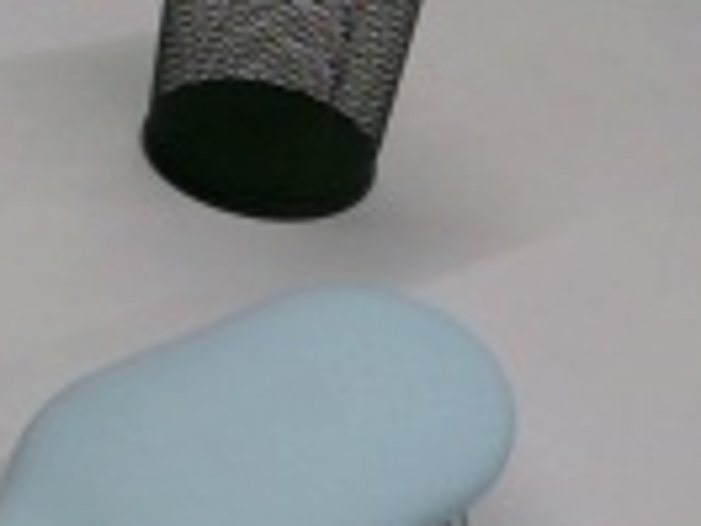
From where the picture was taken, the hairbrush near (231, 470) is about 9 in away.
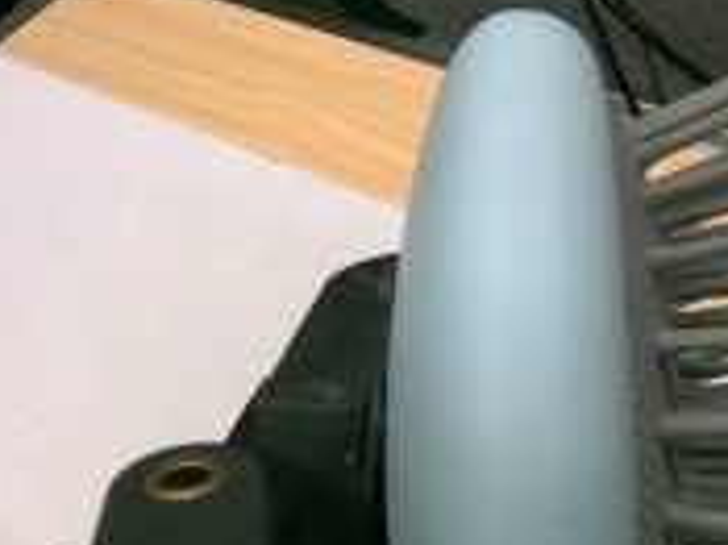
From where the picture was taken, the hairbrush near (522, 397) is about 2 in away.
